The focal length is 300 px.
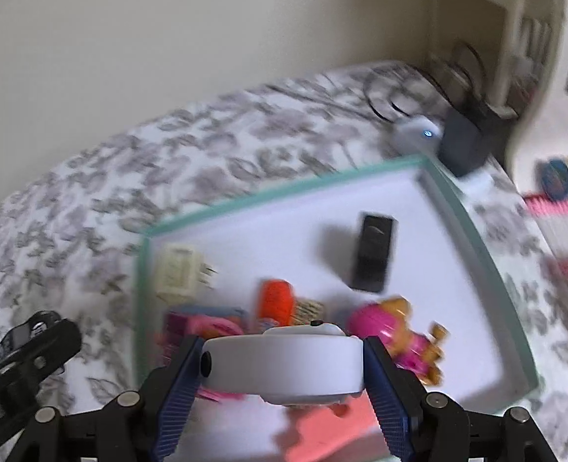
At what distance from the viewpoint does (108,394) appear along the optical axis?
0.221m

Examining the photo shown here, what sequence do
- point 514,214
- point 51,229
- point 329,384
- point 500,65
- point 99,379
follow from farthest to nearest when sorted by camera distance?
1. point 51,229
2. point 500,65
3. point 514,214
4. point 99,379
5. point 329,384

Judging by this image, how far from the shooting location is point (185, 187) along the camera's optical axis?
1.138 feet

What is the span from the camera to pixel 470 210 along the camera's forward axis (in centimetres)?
26.4

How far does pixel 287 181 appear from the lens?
32.2 centimetres

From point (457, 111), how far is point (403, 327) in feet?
0.596

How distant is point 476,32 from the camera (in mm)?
422

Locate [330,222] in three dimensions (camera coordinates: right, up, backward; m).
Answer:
(0.043, 0.008, -0.281)

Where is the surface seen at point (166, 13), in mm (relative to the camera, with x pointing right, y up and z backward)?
(-179, 348, -362)

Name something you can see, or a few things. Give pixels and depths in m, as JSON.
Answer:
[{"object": "cream plug-like block", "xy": [177, 277], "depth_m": 0.245}, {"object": "black adapter", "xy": [465, 142], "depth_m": 0.221}, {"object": "green-rimmed white tray", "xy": [478, 257], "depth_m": 0.219}, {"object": "black box", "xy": [372, 251], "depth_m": 0.200}]

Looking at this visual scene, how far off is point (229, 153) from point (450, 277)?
11.23 inches

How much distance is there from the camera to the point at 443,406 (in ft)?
0.211

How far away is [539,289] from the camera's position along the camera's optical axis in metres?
0.204

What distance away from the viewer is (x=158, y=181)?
365 millimetres

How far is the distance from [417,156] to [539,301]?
18.3 centimetres

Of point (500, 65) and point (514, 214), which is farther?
point (500, 65)

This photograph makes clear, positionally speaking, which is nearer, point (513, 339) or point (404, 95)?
point (513, 339)

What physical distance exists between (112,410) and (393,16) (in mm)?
608
